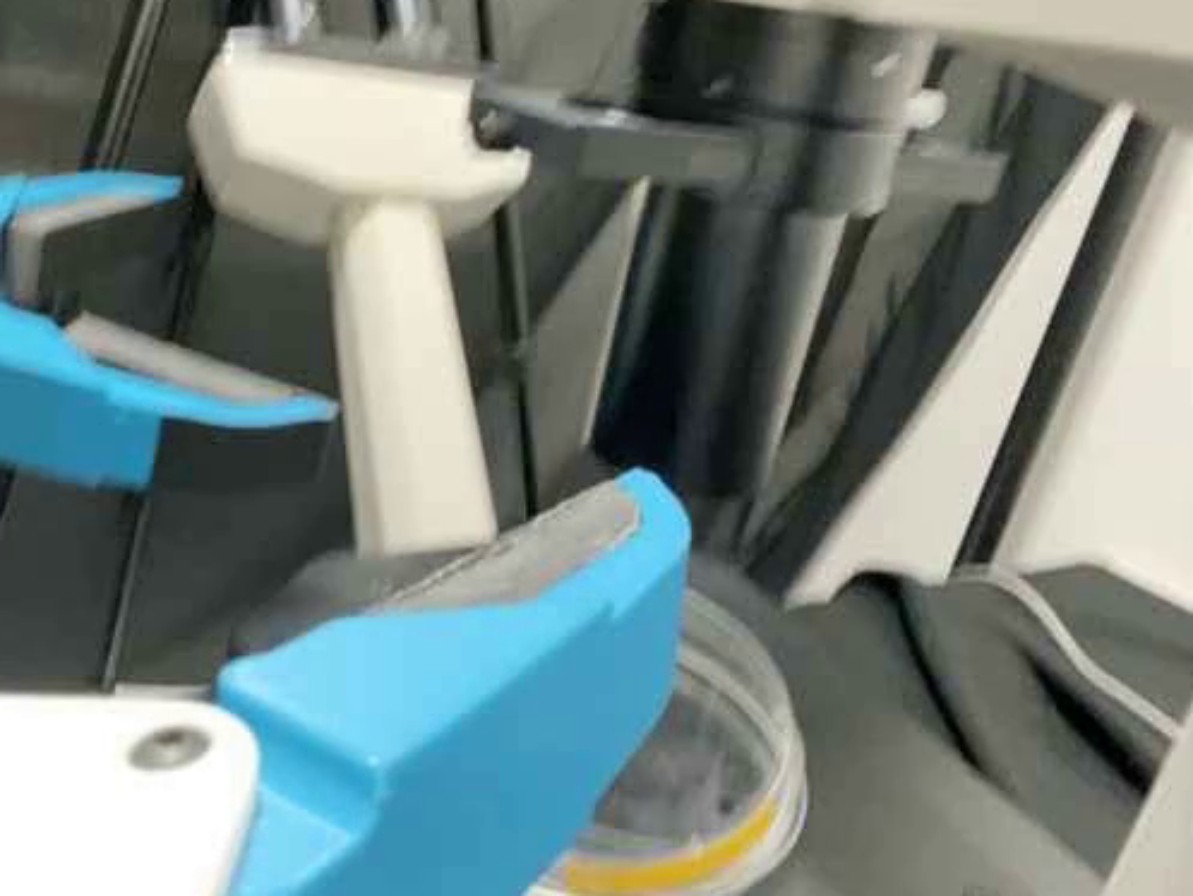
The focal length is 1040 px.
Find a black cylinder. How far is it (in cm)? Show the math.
Location: (730, 270)
Endpoints: (721, 497), (789, 12)
Apparent size = sqrt((789 - 721)**2 + (497 - 12)**2) = 490 px
Real size ~ 10.6 cm
Depth = focal length * real size / apparent size = 1040 * 10.6 / 490 = 22.5 cm
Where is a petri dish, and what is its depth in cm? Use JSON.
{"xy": [699, 817], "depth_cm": 25.1}
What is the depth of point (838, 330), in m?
1.203
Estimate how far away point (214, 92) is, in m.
0.397
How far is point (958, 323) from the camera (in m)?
1.110
